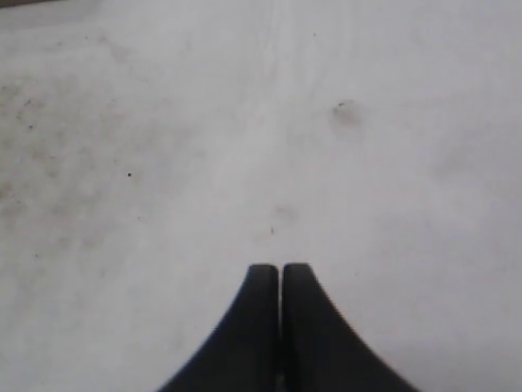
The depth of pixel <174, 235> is 242mm.
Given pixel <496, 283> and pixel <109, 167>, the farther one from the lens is pixel <109, 167>.
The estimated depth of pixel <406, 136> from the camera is 246mm.
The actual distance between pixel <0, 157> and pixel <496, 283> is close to 252mm.
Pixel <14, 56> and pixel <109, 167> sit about 127mm from each other.
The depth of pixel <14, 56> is 336mm.
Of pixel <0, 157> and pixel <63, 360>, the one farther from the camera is pixel <0, 157>.
